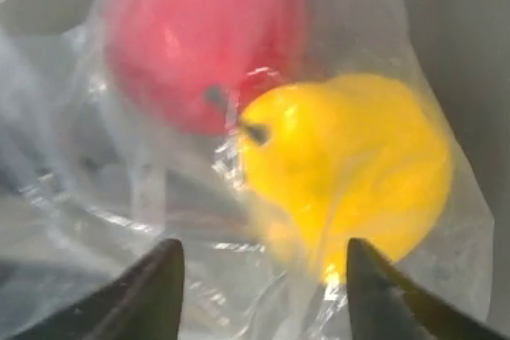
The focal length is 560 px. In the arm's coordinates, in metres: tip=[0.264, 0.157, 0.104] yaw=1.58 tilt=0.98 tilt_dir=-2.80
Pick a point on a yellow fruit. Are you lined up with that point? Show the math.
Yellow fruit: at (350, 164)
Spot straight below the gripper: (312, 239)
Offset right in the image: about 0.013 m
Offset up in the image: about 0.024 m
Image right, in the arm's axes = (cos(yaw), sin(yaw)) = (cos(1.58), sin(1.58)) = (-0.009, 1.000)
Image up, in the arm's axes = (-sin(yaw), cos(yaw)) = (-1.000, -0.009)
Move = offset right * image right + offset up * image up = 0.013 * (-0.009, 1.000) + 0.024 * (-1.000, -0.009) = (-0.024, 0.013) m
Target = tip + move = (0.264, 0.157) + (-0.024, 0.013) = (0.240, 0.170) m
Length of the move = sqrt((-0.024)^2 + 0.013^2) = 0.027 m
Lined up (within 0.02 m)? 0.027 >= 0.02, so no
